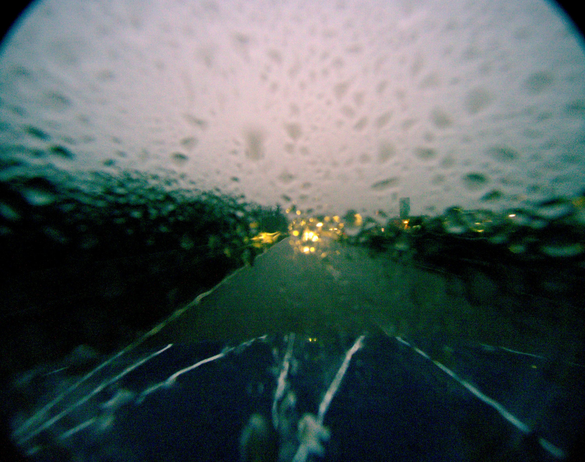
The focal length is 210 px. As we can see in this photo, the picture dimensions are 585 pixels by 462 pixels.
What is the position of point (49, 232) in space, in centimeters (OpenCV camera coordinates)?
(-3211, -11, 2706)

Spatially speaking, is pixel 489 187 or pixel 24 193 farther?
pixel 24 193

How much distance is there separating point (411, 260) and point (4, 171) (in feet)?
237

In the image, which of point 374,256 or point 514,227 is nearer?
point 374,256

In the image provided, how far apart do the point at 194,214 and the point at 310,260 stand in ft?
173

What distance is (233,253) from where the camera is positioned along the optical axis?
10421 mm

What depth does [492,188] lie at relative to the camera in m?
2.12

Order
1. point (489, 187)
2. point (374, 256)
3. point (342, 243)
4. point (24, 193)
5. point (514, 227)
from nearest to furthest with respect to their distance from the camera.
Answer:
1. point (489, 187)
2. point (374, 256)
3. point (342, 243)
4. point (514, 227)
5. point (24, 193)

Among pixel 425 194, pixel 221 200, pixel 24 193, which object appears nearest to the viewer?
pixel 425 194

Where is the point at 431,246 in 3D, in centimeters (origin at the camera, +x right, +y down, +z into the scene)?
(691, 66, 1032)

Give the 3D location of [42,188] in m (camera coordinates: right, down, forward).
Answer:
(-63.17, -11.39, 51.77)

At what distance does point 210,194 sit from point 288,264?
2157 inches

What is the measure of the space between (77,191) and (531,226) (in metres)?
97.1

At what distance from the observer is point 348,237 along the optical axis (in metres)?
24.8

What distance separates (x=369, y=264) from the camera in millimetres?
9749

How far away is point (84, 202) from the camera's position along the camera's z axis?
78.3m

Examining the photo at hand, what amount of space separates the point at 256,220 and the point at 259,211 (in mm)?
1185

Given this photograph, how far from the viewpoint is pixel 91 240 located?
31833 millimetres

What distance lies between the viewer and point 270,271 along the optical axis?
347 inches

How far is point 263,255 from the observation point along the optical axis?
14.4m

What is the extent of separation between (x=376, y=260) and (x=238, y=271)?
7.21 m

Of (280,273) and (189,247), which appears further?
(189,247)

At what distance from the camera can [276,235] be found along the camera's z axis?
3759 cm
